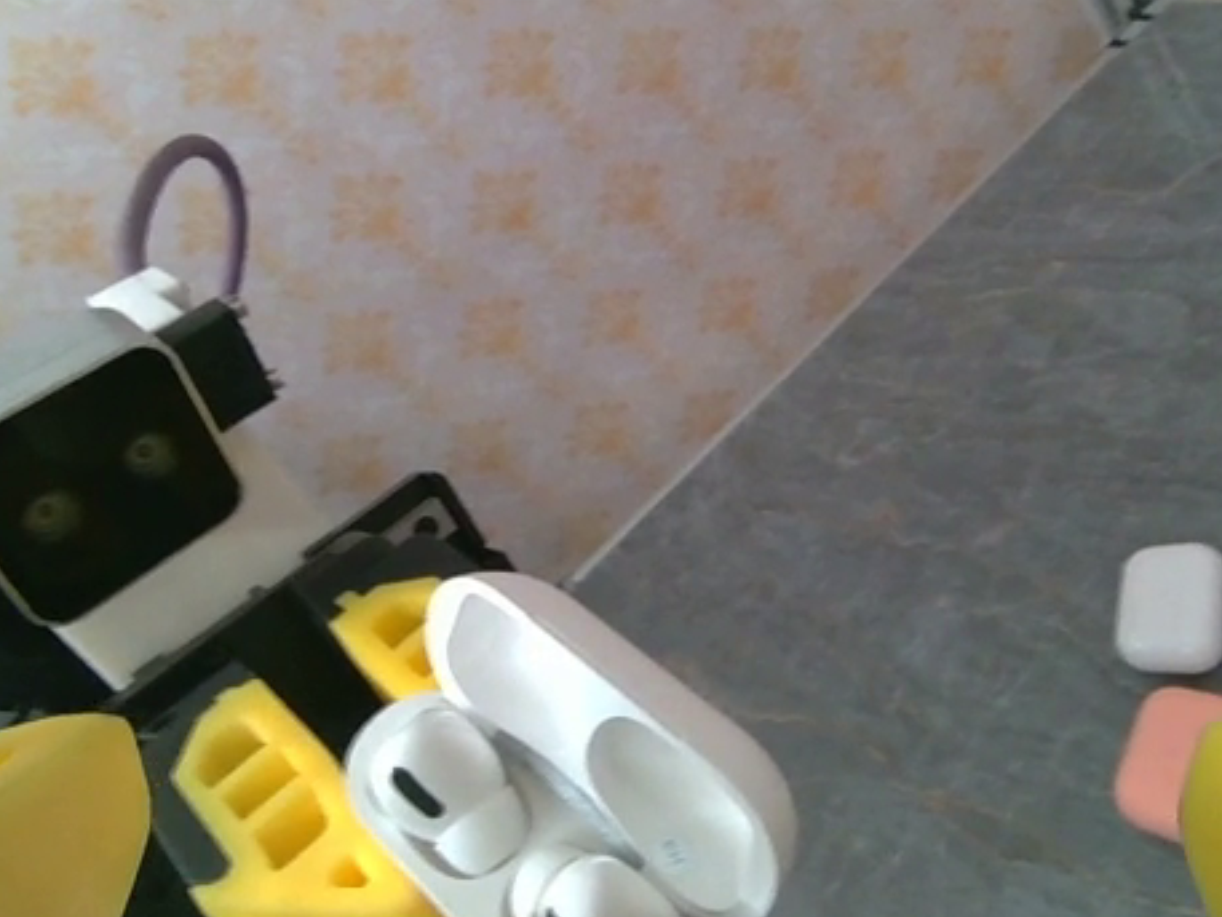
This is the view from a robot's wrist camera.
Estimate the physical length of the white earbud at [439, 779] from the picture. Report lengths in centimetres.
2.1 cm
